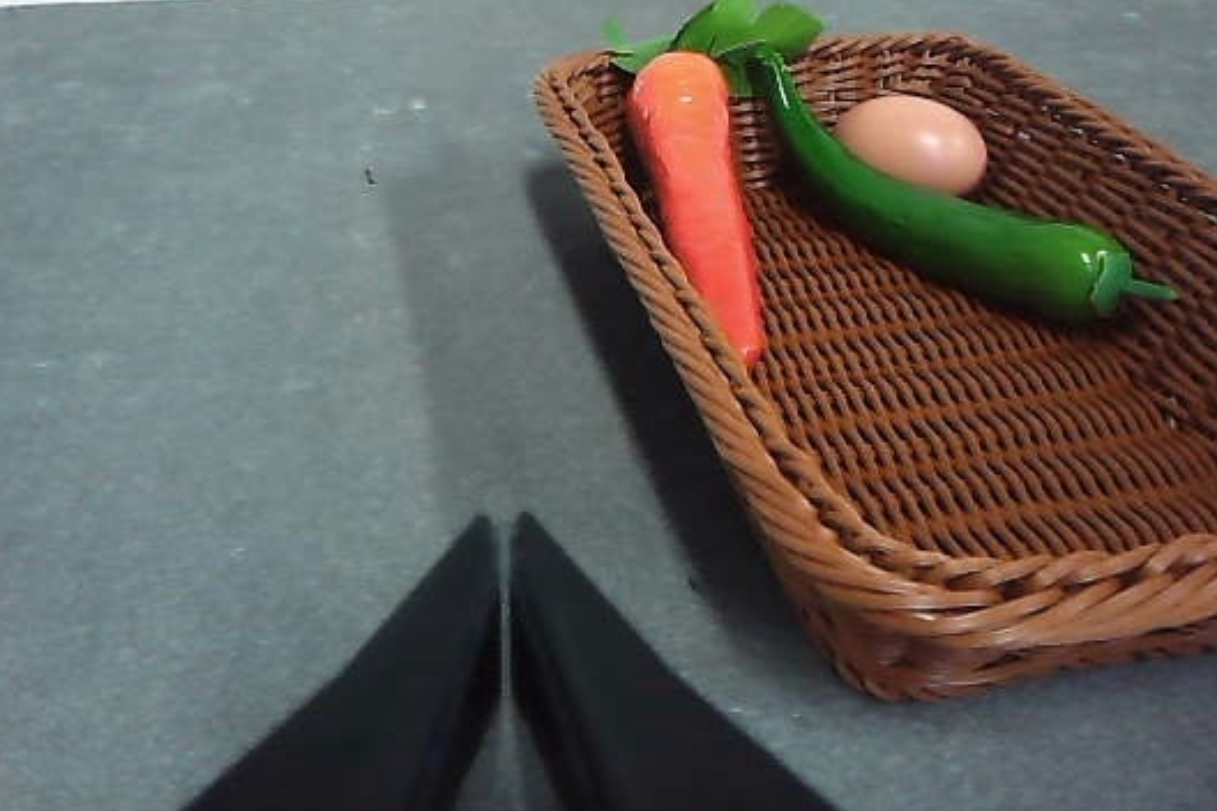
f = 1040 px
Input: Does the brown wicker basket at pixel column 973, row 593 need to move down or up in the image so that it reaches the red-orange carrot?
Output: up
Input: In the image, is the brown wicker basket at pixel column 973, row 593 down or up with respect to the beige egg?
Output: down
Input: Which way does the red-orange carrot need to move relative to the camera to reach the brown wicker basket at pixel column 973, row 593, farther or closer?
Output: closer
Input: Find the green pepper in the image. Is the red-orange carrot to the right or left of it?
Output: left
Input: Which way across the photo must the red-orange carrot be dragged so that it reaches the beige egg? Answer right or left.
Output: right
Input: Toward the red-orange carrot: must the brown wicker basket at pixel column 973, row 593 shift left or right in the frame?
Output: left
